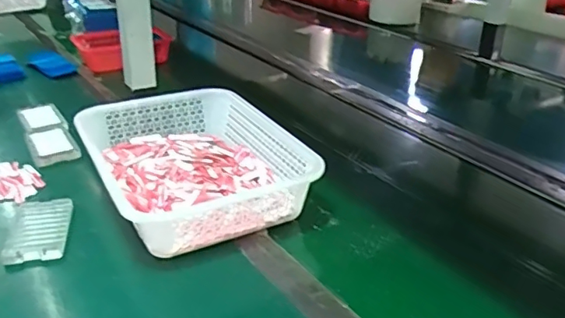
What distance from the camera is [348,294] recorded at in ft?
2.088

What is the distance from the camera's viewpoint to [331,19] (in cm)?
201.2

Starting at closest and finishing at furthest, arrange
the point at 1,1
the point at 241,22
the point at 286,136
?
the point at 286,136 < the point at 1,1 < the point at 241,22

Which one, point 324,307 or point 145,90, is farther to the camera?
point 145,90

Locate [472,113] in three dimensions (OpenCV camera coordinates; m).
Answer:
(0.511, -0.123, 1.487)

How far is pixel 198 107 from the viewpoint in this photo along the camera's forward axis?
3.171ft

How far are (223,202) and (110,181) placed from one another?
0.633 feet

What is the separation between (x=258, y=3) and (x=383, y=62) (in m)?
0.931

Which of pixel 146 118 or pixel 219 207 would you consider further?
pixel 146 118

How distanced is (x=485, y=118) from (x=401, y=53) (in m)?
0.467

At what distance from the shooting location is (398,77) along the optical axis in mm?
1900

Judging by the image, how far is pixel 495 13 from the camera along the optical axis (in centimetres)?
140.9

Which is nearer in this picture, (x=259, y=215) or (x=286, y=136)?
(x=259, y=215)

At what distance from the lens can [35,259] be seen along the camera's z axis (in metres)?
0.663

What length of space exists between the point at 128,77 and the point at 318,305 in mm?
518

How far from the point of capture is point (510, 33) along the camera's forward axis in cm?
199.1

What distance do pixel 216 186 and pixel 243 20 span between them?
197.3 cm

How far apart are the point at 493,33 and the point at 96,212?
1120mm

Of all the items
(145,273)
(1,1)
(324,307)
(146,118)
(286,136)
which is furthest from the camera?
(1,1)

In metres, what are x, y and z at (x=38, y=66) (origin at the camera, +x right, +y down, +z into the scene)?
(-0.563, -0.213, 1.271)

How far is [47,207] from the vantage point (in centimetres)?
74.7

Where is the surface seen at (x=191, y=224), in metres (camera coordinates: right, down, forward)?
(-0.107, 0.078, 0.654)

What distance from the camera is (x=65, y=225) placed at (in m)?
0.734
